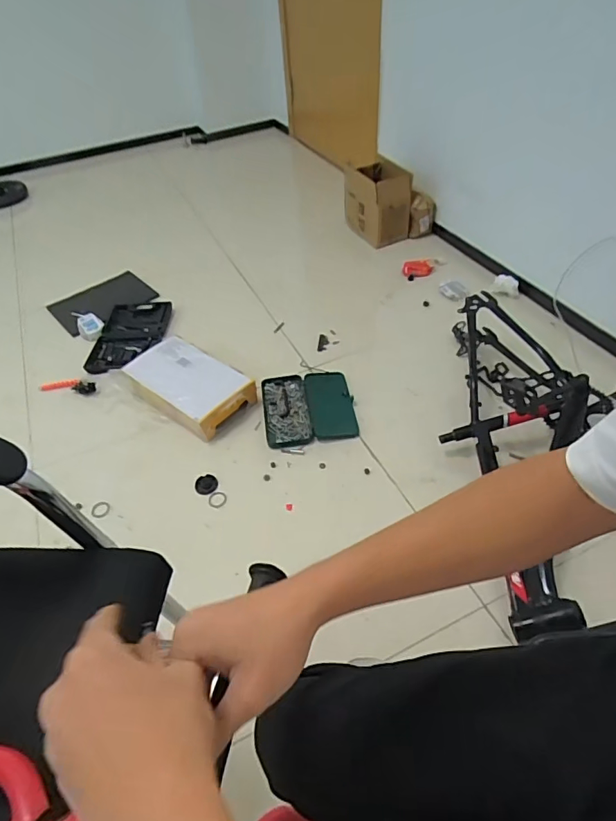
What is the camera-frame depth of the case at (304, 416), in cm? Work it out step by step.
Edge pixels: (263, 416), (353, 401)
Actual size across the view ≈ 25.0 cm
Size in pixels = √((353 − 263)² + (416 − 401)²) = 91 px
Focal length ≈ 490 px
Distance from the camera = focal length × actual size / size in pixels = 490 × 25.0 / 91 = 134.6 cm
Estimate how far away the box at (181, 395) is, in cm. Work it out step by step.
Edge pixels: (121, 371), (257, 400)
Actual size across the view ≈ 38.4 cm
Size in pixels = √((257 − 121)² + (400 − 371)²) = 139 px
Distance from the camera = focal length × actual size / size in pixels = 490 × 38.4 / 139 = 135.4 cm
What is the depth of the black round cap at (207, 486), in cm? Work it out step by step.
Edge pixels: (194, 485), (218, 485)
Actual size across the view ≈ 5.8 cm
Size in pixels = 218 − 194 = 24 px
Distance from the camera = focal length × actual size / size in pixels = 490 × 5.8 / 24 = 118.4 cm
